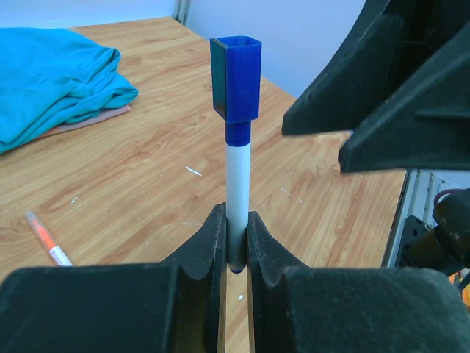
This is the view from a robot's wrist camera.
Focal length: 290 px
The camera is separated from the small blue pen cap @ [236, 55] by 8 centimetres.
